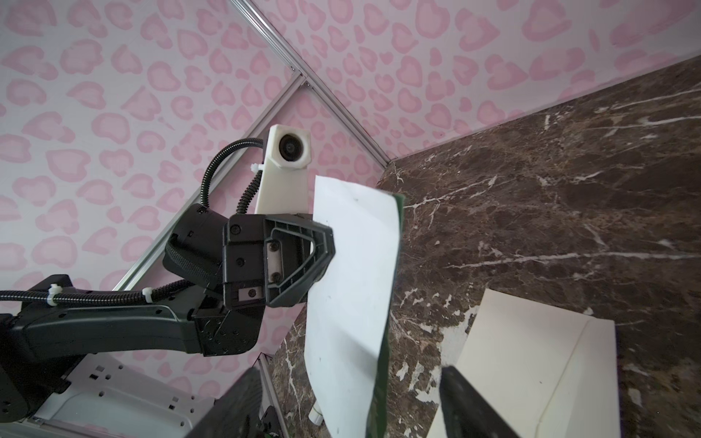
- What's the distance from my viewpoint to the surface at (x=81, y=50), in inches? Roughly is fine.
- ~22 inches
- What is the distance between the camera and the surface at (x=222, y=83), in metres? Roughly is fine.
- ~0.70 metres
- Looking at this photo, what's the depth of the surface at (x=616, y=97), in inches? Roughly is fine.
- ~14 inches
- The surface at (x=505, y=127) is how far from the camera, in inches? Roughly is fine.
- ~20 inches
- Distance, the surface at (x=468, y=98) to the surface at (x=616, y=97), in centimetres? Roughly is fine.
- ~25 centimetres
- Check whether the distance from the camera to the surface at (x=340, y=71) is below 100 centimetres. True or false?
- true
